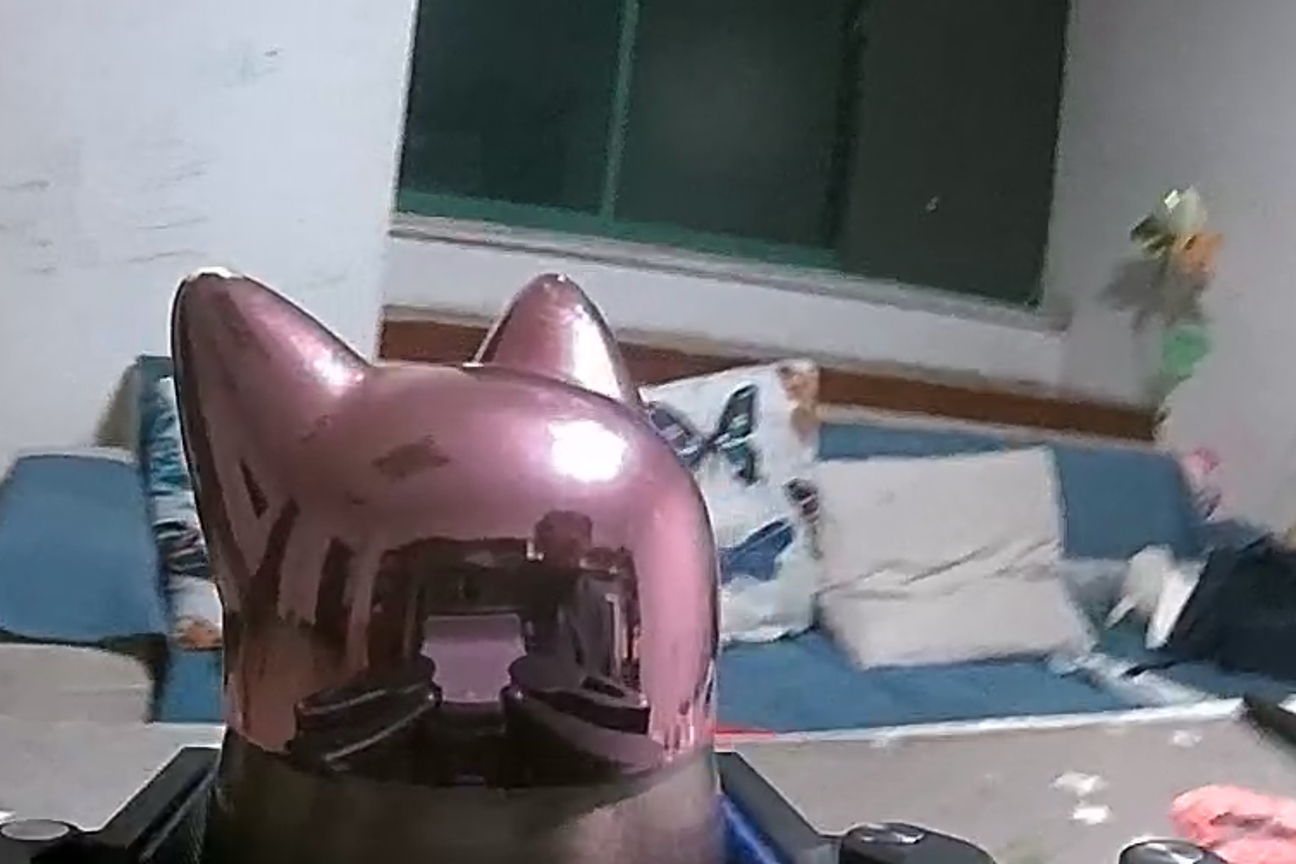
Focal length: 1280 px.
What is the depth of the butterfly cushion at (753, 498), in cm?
222.6
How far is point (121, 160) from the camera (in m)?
2.078
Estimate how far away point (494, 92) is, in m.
2.885
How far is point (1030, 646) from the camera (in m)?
2.218
